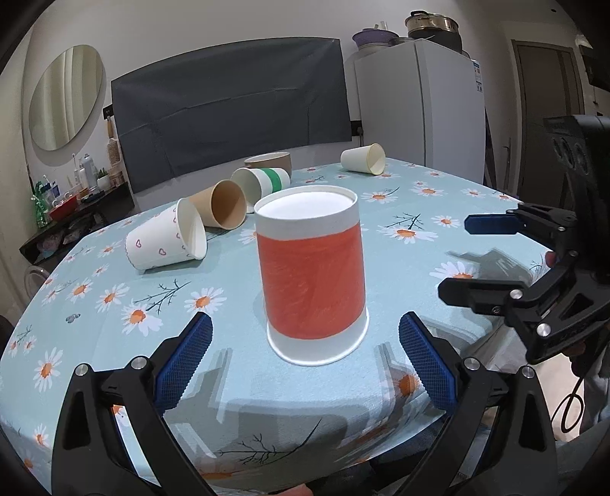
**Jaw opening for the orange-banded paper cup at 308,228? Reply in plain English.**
About 54 mm.

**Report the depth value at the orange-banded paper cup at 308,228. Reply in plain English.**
I'd say 98 mm.

